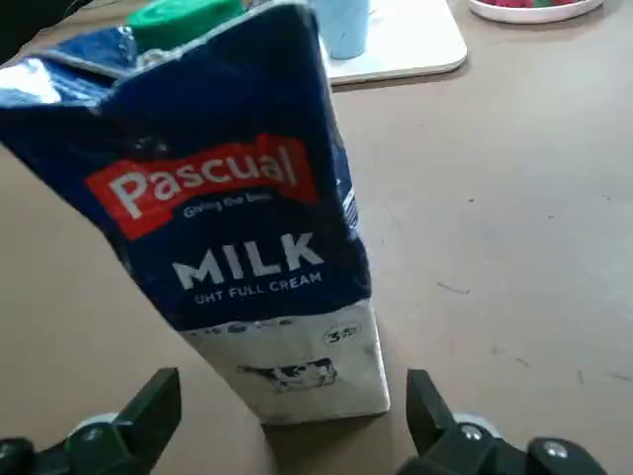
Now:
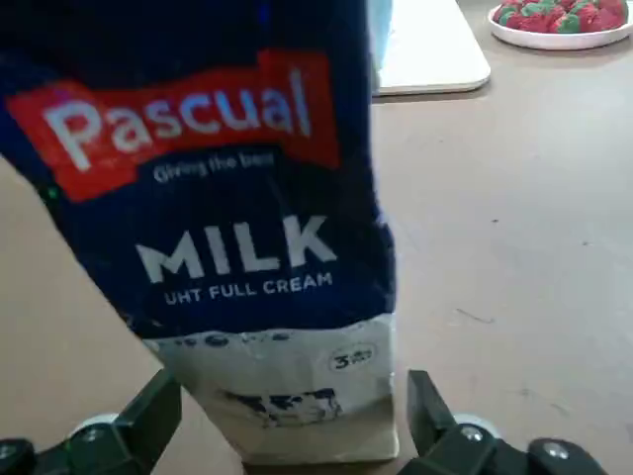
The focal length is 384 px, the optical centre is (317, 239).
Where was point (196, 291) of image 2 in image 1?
[219, 293]
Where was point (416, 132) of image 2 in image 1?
[398, 117]
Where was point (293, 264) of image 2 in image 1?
[291, 268]
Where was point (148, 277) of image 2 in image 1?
[182, 286]
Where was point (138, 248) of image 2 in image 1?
[174, 266]
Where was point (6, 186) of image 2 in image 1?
[15, 194]
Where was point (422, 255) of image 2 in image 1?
[406, 237]
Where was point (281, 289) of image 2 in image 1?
[283, 287]
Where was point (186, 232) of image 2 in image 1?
[209, 250]
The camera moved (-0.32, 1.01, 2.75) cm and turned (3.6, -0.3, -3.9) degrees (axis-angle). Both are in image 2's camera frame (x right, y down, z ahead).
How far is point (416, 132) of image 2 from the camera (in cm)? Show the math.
Same point in image 1: (398, 117)
Lens distortion: small
Without the rotation = (398, 117) rotated by (-3.6, 0.3, 3.9) degrees = (406, 149)
Parallax in y = 149 - 132 = 17 px
Pixels from centre = 149 - 239 = -90 px
Depth = (focal length · move down - pixels from centre · move ahead) / parallax = (384 · 1.01 - (-90) · 2.75) / 17 = (387.84 - (-247.5)) / 17 = 635.34 / 17 = 37.4 cm
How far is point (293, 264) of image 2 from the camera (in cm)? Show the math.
Same point in image 1: (291, 268)
Lens distortion: small
Without the rotation = (291, 268) rotated by (-3.6, 0.3, 3.9) degrees = (290, 291)
Parallax in y = 291 - 264 = 27 px
Pixels from centre = 291 - 239 = 52 px
Depth = (focal length · move down - pixels from centre · move ahead) / parallax = (384 · 1.01 - 52 · 2.75) / 27 = (387.84 - 143) / 27 = 244.84 / 27 = 9.1 cm
